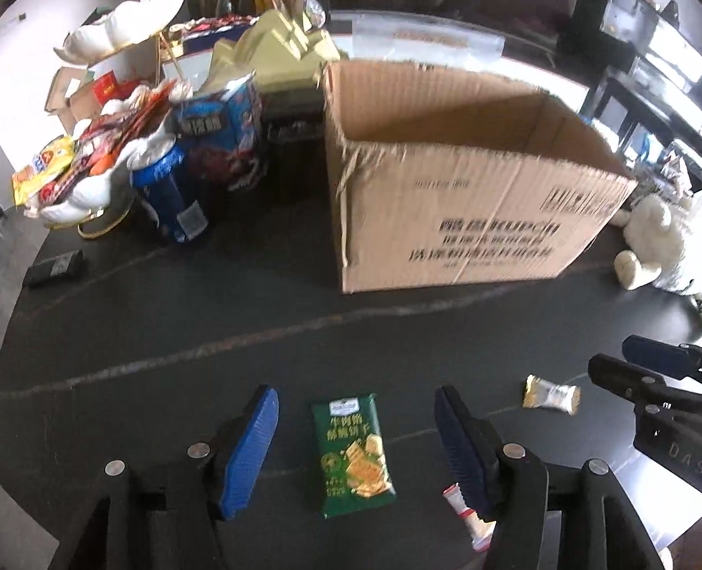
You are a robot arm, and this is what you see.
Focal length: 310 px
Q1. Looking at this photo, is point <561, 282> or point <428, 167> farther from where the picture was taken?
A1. The farther one is point <561, 282>.

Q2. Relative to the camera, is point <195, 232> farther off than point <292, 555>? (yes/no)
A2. Yes.

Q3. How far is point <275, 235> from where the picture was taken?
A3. Around 12.0 in.

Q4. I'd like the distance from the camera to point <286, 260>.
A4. Roughly 11.4 in.

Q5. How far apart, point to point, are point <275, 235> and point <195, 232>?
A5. I get 3.5 in.

